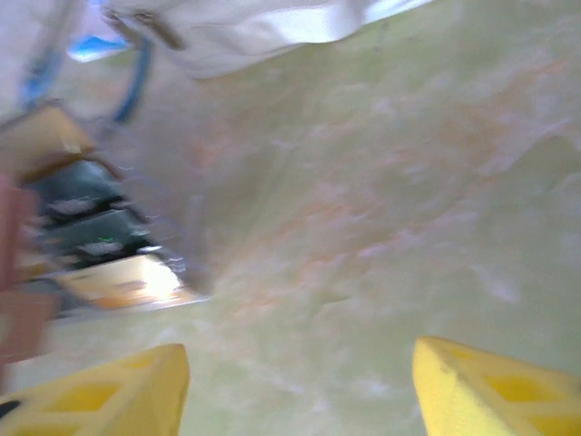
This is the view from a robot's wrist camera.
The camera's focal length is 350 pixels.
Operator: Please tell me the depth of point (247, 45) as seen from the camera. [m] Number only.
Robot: 0.260
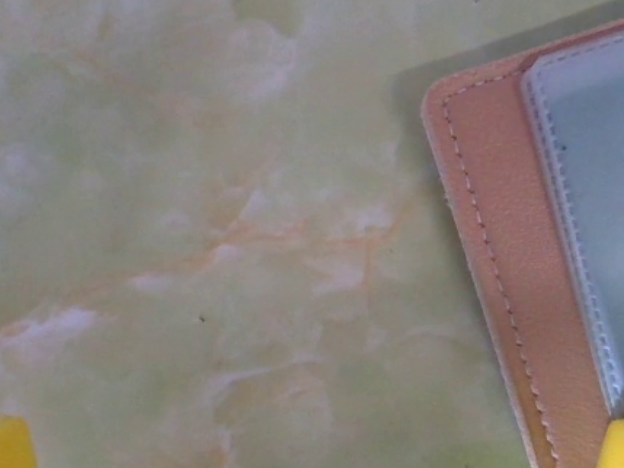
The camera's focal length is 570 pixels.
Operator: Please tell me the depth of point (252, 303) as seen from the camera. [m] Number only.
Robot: 0.103
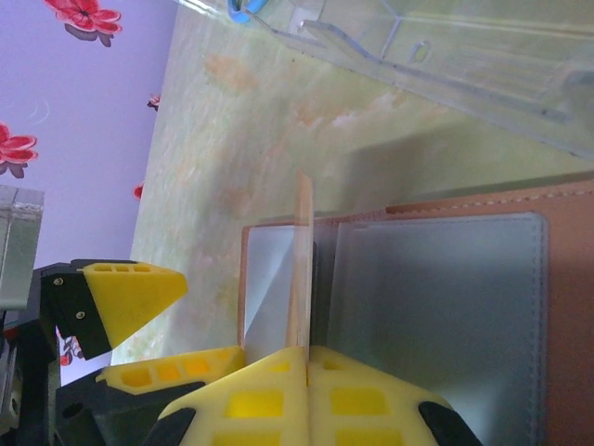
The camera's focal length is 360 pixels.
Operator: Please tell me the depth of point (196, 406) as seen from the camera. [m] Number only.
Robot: 0.064
